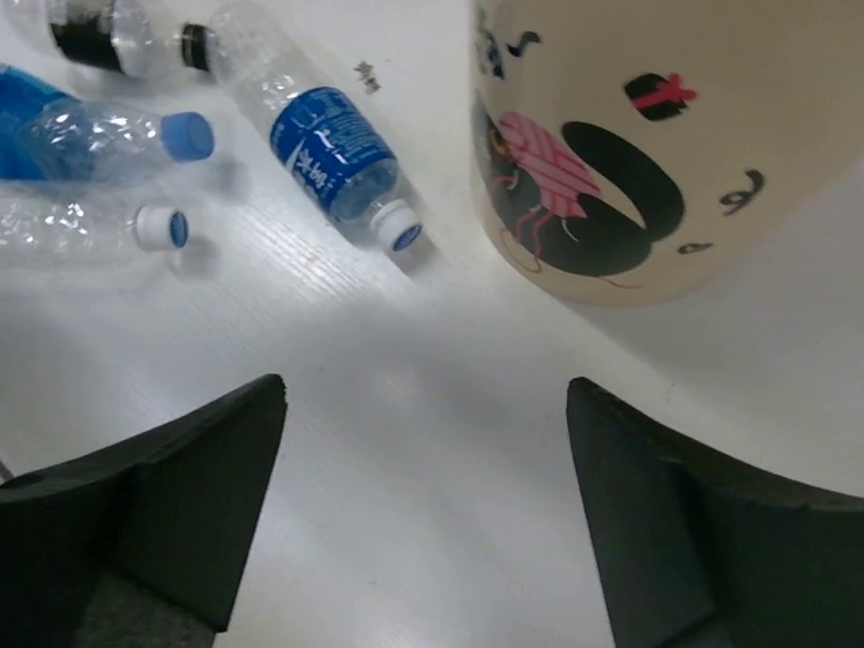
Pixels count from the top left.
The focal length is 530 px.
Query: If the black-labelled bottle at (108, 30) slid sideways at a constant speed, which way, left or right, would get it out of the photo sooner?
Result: Left.
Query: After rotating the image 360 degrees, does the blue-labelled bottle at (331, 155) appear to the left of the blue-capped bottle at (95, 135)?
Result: No.
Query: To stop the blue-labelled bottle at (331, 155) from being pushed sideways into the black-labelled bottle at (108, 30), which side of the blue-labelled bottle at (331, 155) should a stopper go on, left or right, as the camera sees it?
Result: Left.
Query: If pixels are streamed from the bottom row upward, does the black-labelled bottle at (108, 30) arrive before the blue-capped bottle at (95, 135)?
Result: No.
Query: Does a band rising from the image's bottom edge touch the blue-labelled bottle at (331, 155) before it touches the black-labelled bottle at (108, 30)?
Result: Yes.
